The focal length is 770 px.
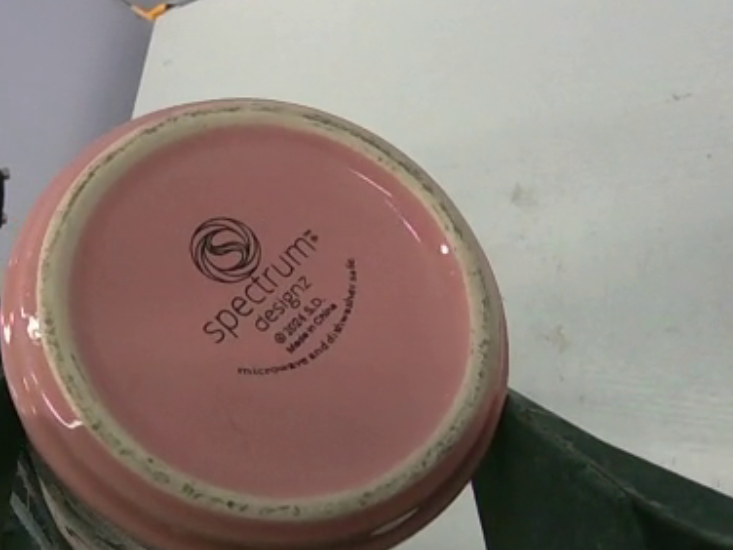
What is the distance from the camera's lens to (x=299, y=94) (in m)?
0.665

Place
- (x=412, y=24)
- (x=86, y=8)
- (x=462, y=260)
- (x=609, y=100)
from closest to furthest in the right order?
1. (x=462, y=260)
2. (x=609, y=100)
3. (x=412, y=24)
4. (x=86, y=8)

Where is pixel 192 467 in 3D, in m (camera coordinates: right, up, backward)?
(-0.024, -0.027, -0.104)

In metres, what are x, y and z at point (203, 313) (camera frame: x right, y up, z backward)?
(-0.025, -0.006, -0.115)

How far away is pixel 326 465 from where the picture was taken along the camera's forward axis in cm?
11.0

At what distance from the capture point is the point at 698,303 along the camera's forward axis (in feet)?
1.375

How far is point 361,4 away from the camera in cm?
65.0

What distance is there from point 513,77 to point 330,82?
17.1cm

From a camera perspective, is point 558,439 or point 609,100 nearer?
point 558,439

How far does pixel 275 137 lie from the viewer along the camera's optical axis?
0.425 feet

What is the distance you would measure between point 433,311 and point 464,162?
0.423m

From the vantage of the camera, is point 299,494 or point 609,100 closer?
point 299,494

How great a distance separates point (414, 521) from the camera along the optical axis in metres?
0.114

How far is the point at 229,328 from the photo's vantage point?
11.5cm

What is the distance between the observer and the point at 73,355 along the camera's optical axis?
0.105 meters

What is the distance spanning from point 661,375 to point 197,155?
0.352 metres

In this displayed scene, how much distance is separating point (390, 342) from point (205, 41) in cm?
72.7

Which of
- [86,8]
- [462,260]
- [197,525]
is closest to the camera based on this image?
[197,525]

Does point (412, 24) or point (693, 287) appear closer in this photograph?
point (693, 287)

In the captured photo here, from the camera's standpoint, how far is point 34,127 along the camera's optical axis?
0.783 metres

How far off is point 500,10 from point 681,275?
0.237 m

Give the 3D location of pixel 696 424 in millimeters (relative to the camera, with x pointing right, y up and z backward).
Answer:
(162, -74, -401)

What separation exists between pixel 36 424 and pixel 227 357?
0.096 feet
